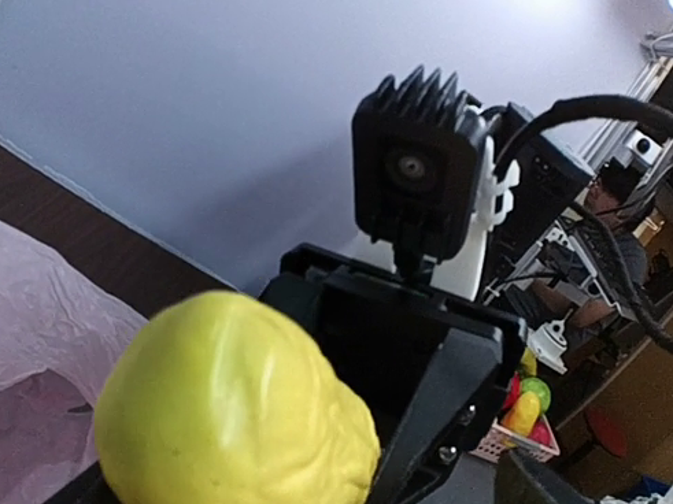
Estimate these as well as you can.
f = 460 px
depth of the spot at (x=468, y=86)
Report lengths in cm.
64.9 centimetres
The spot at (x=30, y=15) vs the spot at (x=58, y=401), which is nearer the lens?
The spot at (x=58, y=401)
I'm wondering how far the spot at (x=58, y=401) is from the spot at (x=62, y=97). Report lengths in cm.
53.2 centimetres
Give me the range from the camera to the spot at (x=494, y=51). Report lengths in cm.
62.2 centimetres
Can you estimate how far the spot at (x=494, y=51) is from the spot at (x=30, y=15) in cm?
77.0 centimetres
